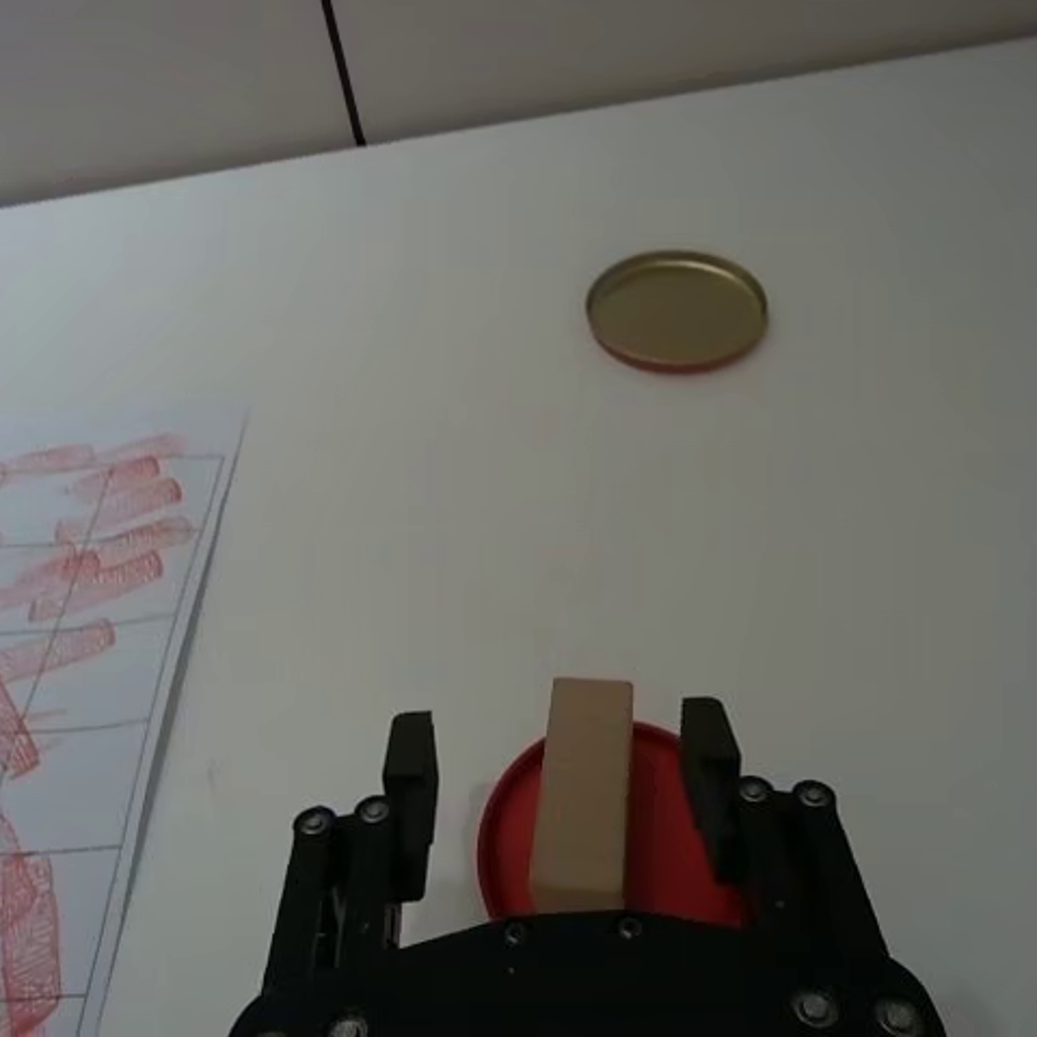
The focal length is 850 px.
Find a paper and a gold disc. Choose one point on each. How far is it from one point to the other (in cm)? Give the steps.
Paper: at (27, 562), depth: about 26.6 cm
Gold disc: at (664, 312), depth: about 31.2 cm
Difference across the image: about 22.6 cm
Depth difference = 31.2 - 26.6 = 4.6 cm
Distance = sqrt(difference across the image^2 + depth difference^2) = sqrt(22.6^2 + 4.6^2) = 23.1 cm
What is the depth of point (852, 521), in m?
0.26
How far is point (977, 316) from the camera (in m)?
0.31
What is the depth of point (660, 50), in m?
0.40
